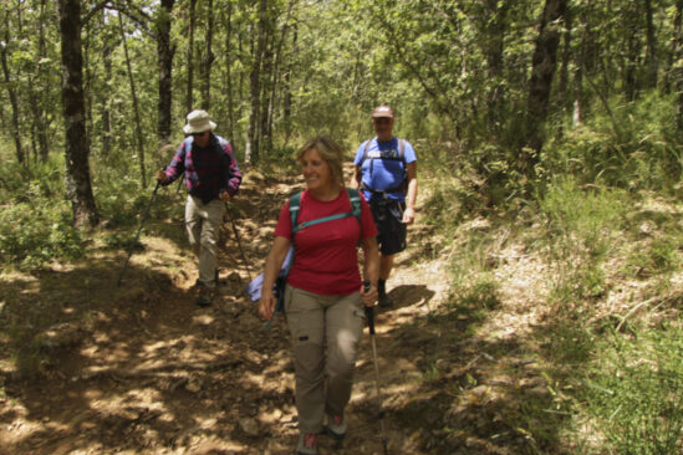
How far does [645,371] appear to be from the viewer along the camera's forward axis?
3.78 meters

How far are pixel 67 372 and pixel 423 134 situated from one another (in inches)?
478

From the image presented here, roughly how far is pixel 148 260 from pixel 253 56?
566 inches

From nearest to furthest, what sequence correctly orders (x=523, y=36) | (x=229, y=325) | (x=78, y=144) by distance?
(x=229, y=325) < (x=78, y=144) < (x=523, y=36)

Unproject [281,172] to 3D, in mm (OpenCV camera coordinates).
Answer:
(-2017, -1736, 16916)

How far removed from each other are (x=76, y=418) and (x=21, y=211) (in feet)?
17.6

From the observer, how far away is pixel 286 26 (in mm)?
20519

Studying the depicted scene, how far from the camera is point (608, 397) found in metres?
3.60

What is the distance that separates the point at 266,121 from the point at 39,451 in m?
19.2

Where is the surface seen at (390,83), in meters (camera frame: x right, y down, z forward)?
(1.69, -5.57, 21.61)

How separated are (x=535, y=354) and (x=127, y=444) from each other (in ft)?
11.3

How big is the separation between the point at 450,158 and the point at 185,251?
16.2 feet

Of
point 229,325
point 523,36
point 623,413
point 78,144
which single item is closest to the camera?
point 623,413

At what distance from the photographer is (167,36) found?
41.7 ft

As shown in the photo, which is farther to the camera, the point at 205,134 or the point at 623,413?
the point at 205,134

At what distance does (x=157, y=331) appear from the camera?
6.24 m

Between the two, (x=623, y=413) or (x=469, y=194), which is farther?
(x=469, y=194)

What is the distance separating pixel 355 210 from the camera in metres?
3.92

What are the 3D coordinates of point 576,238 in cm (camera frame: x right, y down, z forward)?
(251, 14, 626)

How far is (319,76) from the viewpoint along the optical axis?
32.5 m

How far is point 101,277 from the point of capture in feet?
22.9

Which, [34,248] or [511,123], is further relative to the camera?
[511,123]

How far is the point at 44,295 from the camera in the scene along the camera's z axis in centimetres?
619
